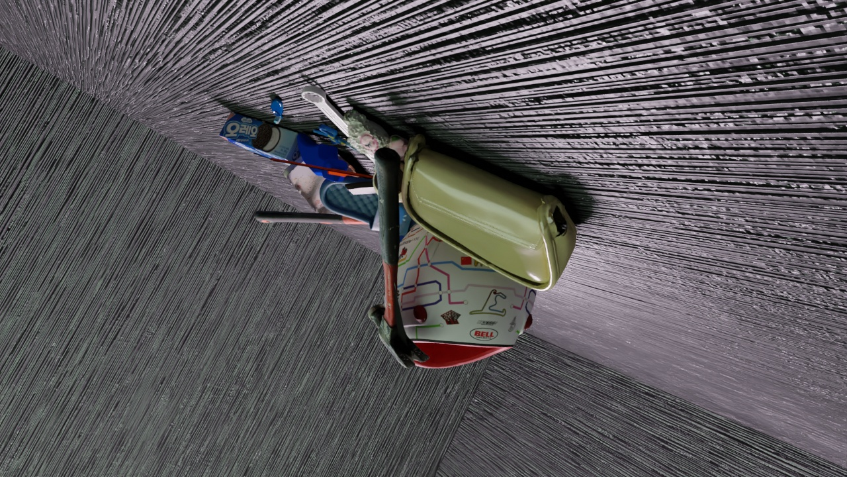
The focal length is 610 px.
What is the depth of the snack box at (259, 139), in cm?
116.9
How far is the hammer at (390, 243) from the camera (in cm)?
80.1
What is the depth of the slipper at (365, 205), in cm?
105.0
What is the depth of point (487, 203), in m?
0.718
